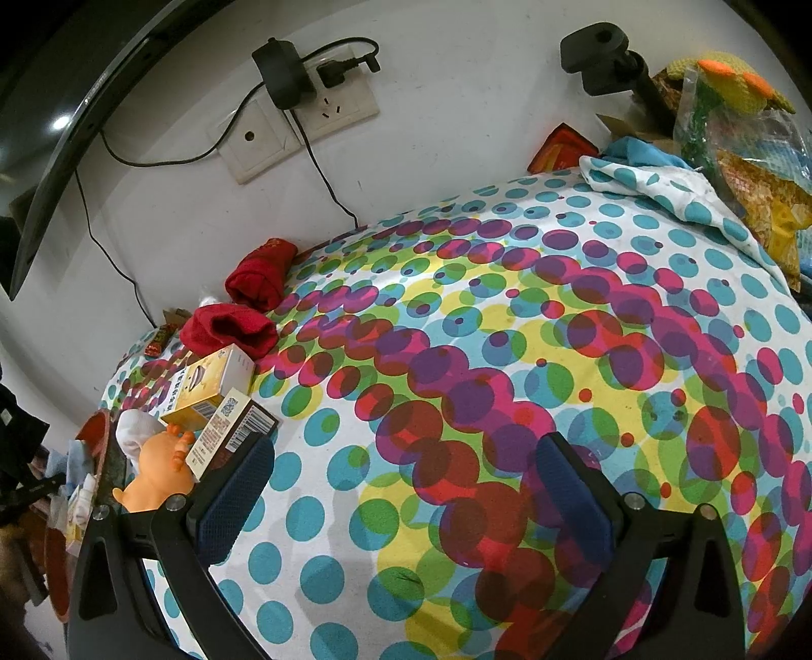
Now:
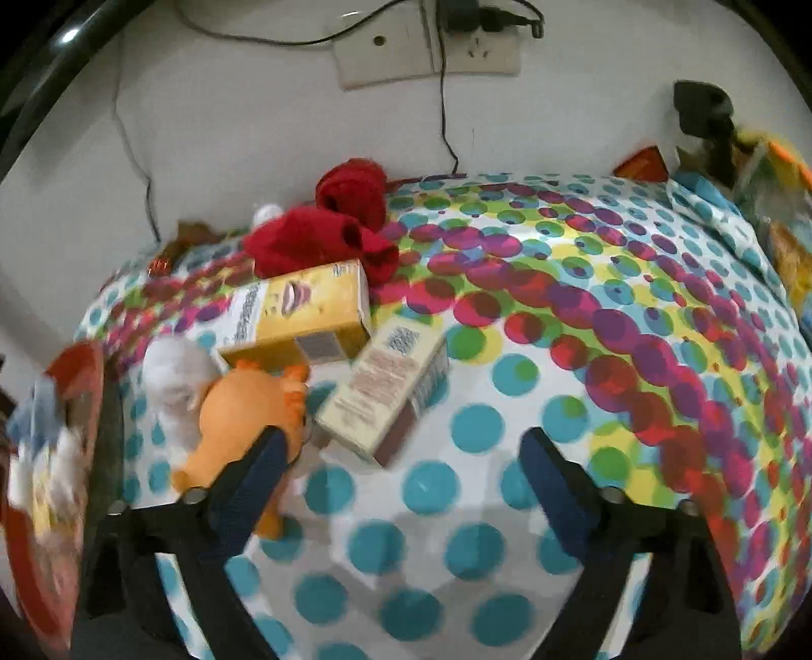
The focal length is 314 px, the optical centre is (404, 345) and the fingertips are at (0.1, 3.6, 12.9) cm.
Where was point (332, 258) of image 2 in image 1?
[225, 343]
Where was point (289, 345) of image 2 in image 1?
[194, 412]
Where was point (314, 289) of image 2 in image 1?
[206, 370]
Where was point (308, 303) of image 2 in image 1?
[200, 382]
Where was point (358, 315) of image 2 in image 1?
[218, 390]
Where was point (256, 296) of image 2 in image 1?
[181, 378]
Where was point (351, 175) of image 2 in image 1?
[244, 266]
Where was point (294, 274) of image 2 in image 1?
[204, 359]
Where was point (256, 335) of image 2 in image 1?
[176, 407]
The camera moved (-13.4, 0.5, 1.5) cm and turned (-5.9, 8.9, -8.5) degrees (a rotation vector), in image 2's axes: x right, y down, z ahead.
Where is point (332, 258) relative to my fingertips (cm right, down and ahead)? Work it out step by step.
Same point in image 1: (225, 343)
Lens distortion: too large to triangulate
Depth by eye ≈ 18.3 cm
Right of the camera ≈ -4.4 cm
Down from the camera ≈ -5.3 cm
From the fingertips = (right, down, depth) - fingertips = (-4.4, -5.3, 18.3) - (0.1, 3.6, 12.9) = (-4.5, -8.9, 5.4) cm
If I closed now, would that point be between the fingertips? no
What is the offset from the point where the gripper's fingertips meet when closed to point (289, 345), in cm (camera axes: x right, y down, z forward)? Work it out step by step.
Same point in image 1: (194, 412)
Lens distortion: too large to triangulate
Depth by eye ≈ 15.5 cm
Right of the camera ≈ -6.0 cm
Down from the camera ≈ 0.0 cm
From the fingertips = (right, down, depth) - fingertips = (-6.0, 0.0, 15.5) - (0.1, 3.6, 12.9) = (-6.1, -3.6, 2.6) cm
If I closed now, would that point be between the fingertips? no
